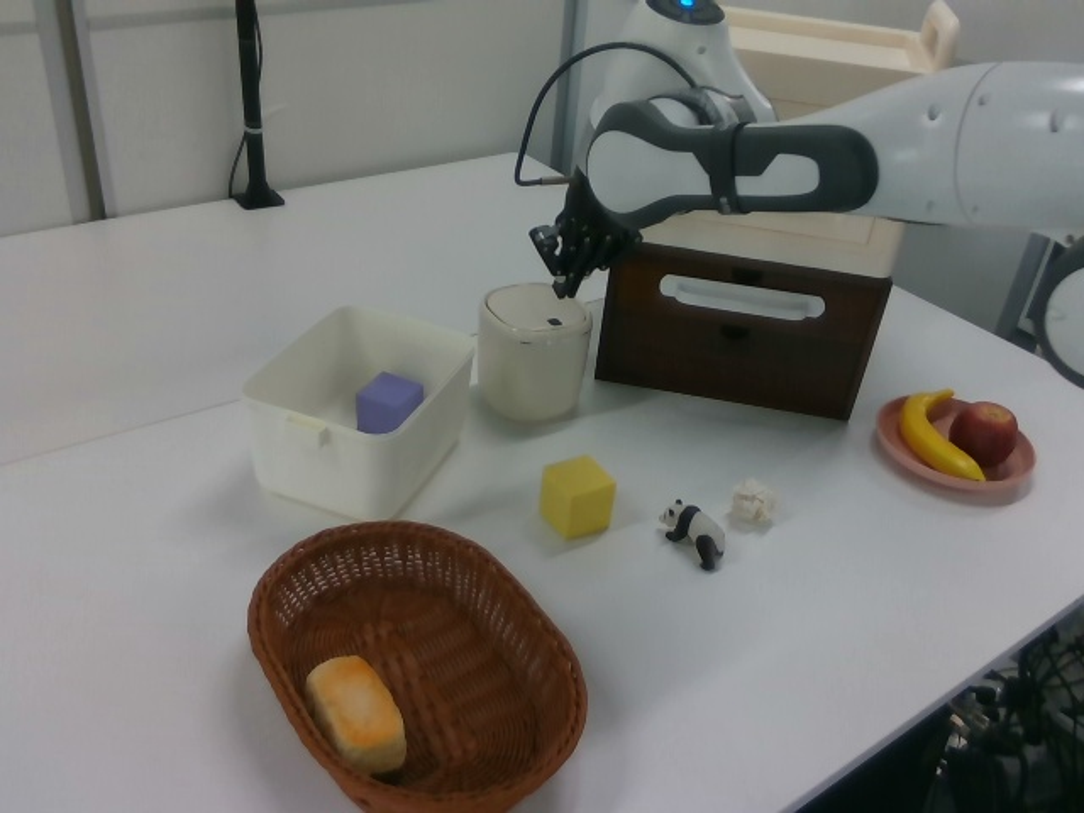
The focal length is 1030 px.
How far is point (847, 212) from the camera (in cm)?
73.8
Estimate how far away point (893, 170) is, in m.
0.70
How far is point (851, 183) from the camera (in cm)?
71.2
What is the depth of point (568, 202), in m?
1.04
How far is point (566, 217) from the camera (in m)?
1.04
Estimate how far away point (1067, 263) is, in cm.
59.5
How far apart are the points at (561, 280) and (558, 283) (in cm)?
0.6
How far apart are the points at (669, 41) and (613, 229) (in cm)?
21.5
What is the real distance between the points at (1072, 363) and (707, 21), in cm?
43.2
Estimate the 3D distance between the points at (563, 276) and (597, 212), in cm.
11.9
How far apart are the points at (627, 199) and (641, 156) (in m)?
0.04
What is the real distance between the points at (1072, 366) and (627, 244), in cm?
57.0
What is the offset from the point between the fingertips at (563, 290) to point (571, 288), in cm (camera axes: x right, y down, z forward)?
0.9, -0.1, -0.8
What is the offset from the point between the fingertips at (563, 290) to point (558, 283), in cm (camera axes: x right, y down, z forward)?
-0.6, -0.4, -2.6
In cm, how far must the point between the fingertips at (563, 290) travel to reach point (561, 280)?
3.1
